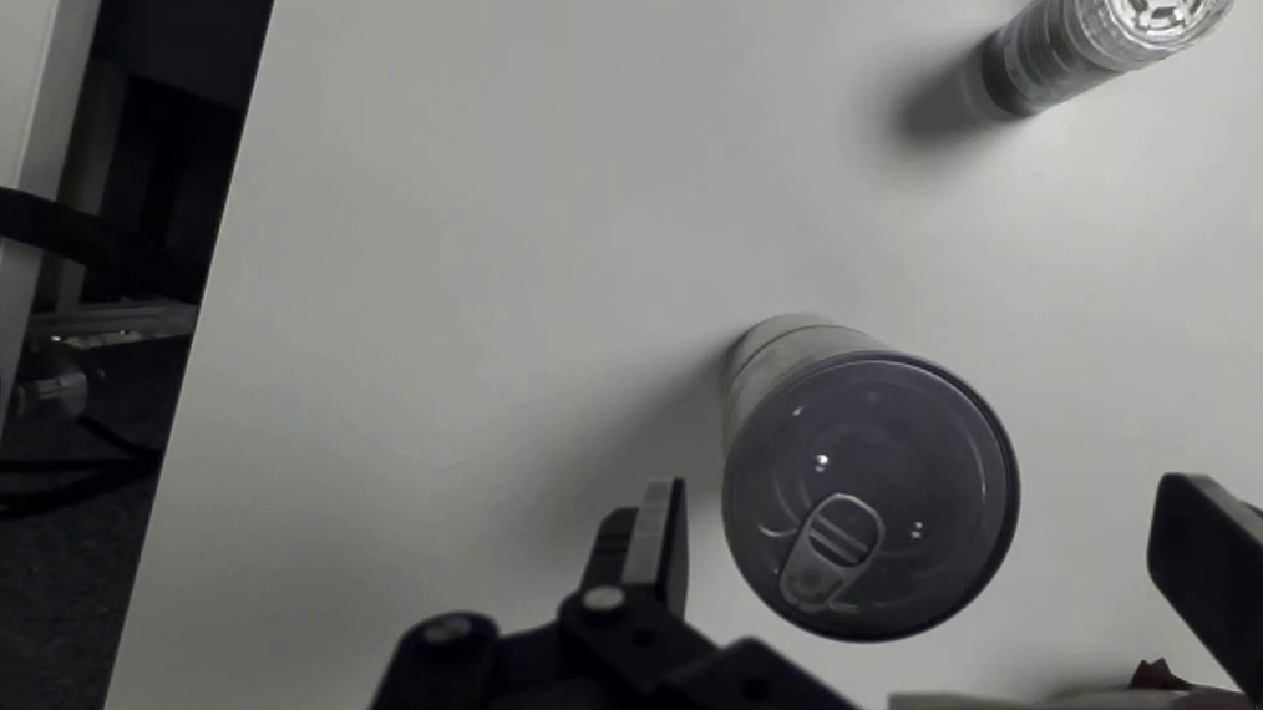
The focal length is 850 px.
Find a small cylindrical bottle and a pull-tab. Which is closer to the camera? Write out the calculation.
Small cylindrical bottle: pixel (1124, 11), depth ≈ 27.8 cm
Pull-tab: pixel (842, 532), depth ≈ 21.4 cm
Depths: 21.4 < 27.8
Closer to the camera: pull-tab
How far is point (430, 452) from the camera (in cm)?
41.6
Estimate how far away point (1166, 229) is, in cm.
41.3
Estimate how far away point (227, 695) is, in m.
0.432
